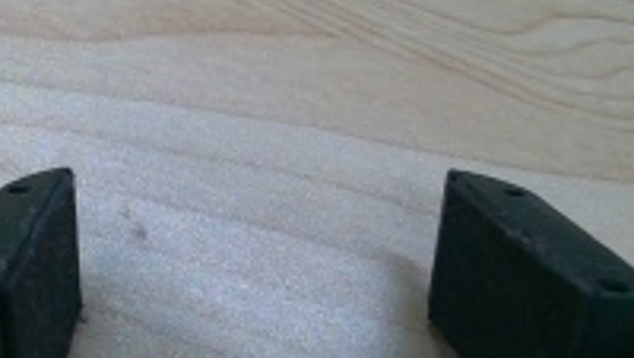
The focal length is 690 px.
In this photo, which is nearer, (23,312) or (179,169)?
(23,312)

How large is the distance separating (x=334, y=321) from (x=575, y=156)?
0.183ft

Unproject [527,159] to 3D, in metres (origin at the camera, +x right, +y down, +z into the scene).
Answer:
(0.037, -0.003, 0.132)

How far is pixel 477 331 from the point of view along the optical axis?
0.088 meters

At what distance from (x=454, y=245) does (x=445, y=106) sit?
4.8 centimetres

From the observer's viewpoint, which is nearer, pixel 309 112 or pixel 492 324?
pixel 492 324

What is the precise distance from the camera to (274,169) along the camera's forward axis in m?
0.122

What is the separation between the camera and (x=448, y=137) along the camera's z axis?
13.1 centimetres

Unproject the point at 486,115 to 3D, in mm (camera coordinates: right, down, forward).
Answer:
(31, -12, 135)

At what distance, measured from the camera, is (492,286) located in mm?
84

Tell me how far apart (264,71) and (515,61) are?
0.049m

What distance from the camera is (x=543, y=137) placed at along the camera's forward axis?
13.5 centimetres

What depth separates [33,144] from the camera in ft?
0.385

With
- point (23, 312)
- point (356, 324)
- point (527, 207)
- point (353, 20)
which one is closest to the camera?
point (23, 312)

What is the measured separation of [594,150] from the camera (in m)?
0.135

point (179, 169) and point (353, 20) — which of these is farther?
point (353, 20)

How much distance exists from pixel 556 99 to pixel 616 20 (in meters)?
0.027

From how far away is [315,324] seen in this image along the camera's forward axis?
109mm

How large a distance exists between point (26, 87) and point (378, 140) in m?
0.066

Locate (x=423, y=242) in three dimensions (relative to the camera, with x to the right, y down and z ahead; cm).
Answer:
(1.7, 1.1, 12.0)

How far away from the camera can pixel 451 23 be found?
14.6 cm

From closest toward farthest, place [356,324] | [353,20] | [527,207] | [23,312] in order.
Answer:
[23,312] → [527,207] → [356,324] → [353,20]

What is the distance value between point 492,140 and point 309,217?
38 millimetres
